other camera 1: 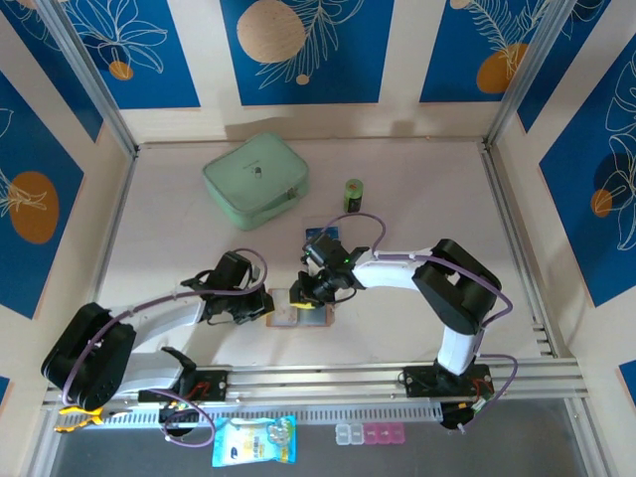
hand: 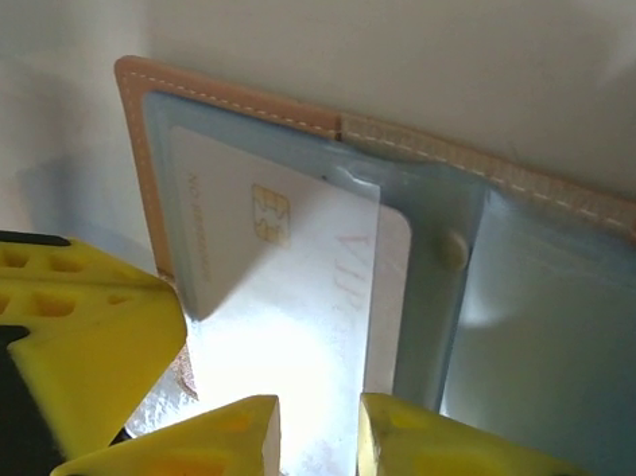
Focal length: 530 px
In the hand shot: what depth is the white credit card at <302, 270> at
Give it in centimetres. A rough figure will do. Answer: 9 cm.
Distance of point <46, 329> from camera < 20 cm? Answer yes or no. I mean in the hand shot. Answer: Yes.
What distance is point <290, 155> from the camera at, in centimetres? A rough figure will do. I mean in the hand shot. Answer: 9 cm.
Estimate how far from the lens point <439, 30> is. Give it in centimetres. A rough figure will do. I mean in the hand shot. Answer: 7 cm.
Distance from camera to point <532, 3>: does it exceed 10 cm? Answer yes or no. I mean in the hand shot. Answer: No.
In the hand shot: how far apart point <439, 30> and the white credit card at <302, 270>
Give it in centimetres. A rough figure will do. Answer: 5 cm.
